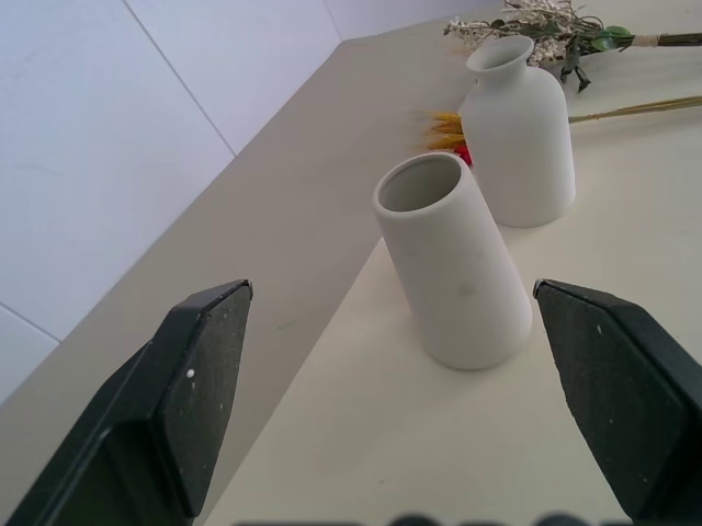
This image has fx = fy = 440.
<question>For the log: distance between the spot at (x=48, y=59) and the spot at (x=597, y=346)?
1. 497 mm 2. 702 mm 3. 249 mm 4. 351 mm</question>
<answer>2.</answer>
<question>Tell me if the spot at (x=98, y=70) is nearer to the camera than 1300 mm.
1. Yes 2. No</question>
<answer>1.</answer>
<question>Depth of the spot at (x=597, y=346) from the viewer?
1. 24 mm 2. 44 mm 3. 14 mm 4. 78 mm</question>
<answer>4.</answer>
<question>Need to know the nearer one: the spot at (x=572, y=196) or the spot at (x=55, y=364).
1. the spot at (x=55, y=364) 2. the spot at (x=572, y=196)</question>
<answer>2.</answer>
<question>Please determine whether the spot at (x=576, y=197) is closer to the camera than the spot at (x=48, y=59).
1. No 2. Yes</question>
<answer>2.</answer>
